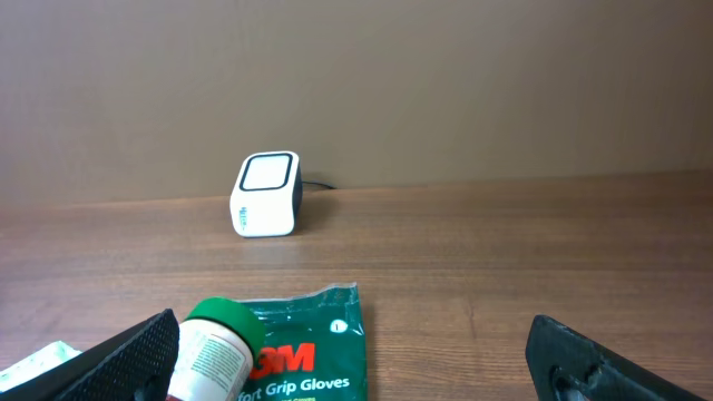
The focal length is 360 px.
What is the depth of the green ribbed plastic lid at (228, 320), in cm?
28.7
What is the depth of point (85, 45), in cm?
56.6
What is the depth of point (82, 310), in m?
0.406
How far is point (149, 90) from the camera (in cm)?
59.2
